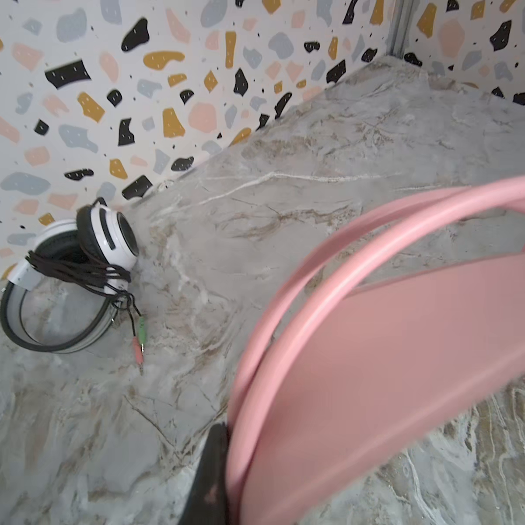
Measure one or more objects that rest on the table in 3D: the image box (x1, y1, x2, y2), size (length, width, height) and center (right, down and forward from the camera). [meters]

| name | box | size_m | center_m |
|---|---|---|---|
| white black headphones | [0, 197, 139, 353] | [0.206, 0.128, 0.099] | [-0.259, 0.034, 0.387] |

